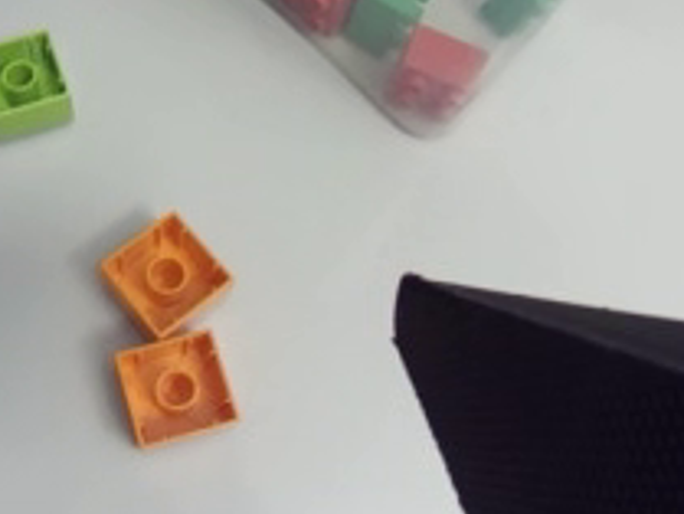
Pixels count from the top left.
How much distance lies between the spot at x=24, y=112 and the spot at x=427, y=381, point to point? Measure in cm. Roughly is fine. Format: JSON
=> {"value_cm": 19}
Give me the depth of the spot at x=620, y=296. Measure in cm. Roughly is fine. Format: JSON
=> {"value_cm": 30}
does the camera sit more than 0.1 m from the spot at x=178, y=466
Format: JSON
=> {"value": true}
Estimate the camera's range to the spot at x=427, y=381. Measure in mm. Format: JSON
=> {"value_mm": 105}
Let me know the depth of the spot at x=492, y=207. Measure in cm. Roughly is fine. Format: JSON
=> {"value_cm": 30}
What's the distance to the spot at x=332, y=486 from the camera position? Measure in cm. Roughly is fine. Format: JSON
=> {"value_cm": 25}
